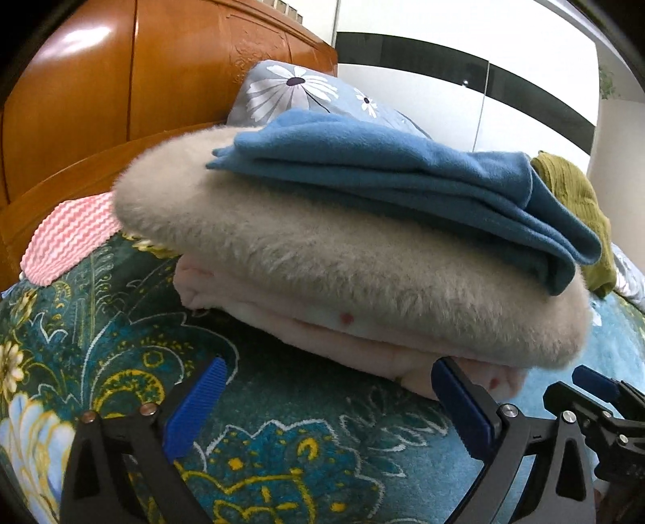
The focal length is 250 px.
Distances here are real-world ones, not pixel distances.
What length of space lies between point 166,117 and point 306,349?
21.45 inches

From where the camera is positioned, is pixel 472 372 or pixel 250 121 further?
pixel 250 121

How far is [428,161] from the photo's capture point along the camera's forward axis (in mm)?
85

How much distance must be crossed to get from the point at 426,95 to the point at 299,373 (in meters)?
1.797

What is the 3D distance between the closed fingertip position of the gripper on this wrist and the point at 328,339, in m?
0.029

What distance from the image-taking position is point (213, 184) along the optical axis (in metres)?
0.115

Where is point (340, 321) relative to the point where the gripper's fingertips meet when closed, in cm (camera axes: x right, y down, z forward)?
(0.9, -1.2, 1.5)

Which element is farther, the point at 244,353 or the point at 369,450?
the point at 244,353

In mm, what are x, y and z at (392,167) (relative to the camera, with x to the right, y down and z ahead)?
(27, -48, 92)

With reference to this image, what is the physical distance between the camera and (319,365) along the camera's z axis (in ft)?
0.551

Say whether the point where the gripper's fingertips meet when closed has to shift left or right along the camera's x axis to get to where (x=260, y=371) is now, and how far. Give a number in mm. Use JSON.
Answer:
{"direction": "left", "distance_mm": 45}

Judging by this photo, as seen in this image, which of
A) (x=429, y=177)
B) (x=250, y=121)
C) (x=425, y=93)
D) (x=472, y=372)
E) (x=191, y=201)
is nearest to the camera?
(x=429, y=177)

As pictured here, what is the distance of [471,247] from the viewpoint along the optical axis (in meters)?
0.108

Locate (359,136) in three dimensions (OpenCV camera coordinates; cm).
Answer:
(1.4, -6.0, 8.9)

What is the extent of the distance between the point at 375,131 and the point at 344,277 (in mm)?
66

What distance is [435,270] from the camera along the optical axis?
4.07 inches

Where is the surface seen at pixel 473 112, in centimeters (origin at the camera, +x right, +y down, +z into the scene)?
(98.7, -114.1, 113.7)

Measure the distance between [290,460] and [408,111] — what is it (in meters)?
1.815

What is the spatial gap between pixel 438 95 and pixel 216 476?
6.223 ft

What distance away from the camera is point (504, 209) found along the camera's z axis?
3.40 inches

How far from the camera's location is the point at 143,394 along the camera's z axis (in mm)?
122

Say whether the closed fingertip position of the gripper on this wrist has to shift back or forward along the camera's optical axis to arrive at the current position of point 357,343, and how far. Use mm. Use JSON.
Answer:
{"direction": "forward", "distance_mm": 27}

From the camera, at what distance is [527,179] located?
7.5 centimetres

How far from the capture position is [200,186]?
0.376 feet

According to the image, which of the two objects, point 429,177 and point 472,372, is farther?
point 472,372

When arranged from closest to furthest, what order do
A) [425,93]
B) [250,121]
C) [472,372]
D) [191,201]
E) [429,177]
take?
[429,177] < [191,201] < [472,372] < [250,121] < [425,93]

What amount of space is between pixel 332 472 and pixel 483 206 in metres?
0.156
